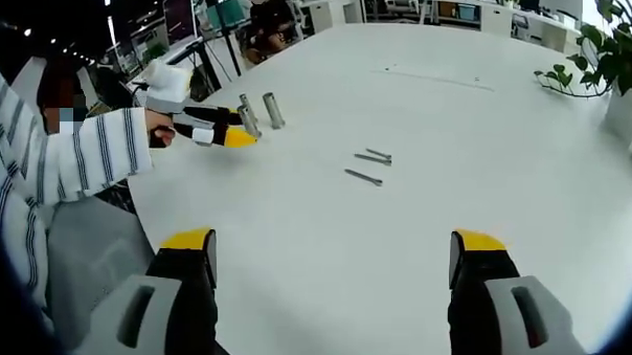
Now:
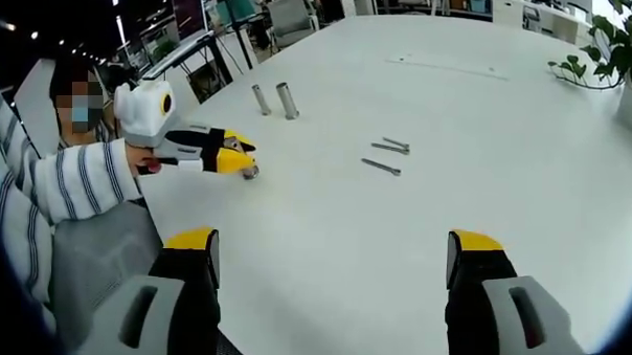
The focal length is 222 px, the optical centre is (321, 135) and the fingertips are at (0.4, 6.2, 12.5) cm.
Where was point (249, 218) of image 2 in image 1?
[239, 224]
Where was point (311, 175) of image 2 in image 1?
[296, 184]
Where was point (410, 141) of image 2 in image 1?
[392, 152]
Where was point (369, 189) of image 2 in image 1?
[352, 199]
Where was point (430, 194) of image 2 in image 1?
[412, 204]
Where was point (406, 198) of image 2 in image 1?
[389, 208]
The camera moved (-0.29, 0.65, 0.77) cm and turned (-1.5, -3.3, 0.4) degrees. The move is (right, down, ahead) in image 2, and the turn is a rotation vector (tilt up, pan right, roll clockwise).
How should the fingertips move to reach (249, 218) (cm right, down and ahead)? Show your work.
Same point in image 1: (239, 224)
Lens distortion: too large to triangulate
Depth ≈ 24.6 cm
Right of the camera ≈ -8.8 cm
Down from the camera ≈ 10.0 cm
From the fingertips = (right, down, depth) - fingertips = (-8.8, 10.0, 24.6) - (0.4, 6.2, 12.5) = (-9.2, 3.8, 12.1) cm
Would the fingertips close on that exact spot? no
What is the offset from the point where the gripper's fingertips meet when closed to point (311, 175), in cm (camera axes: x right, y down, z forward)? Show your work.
Same point in image 1: (296, 184)
Lens distortion: small
Corrected for the turn = (296, 184) rotated by (1.5, 3.3, -0.4) degrees = (309, 178)
Parallax in y = 178 - 175 = 3 px, too small to triangulate
Depth ≈ 27.9 cm
Right of the camera = (x - centre x) × depth / focal length = (311 - 321) × 27.9 / 222 = -1.3 cm
Down from the camera = (y - centre y) × depth / focal length = (175 - 135) × 27.9 / 222 = 5.0 cm
From the fingertips = (right, down, depth) - fingertips = (-1.3, 5.0, 27.9) - (0.4, 6.2, 12.5) = (-1.7, -1.2, 15.4) cm
Would the fingertips close on that exact spot? no
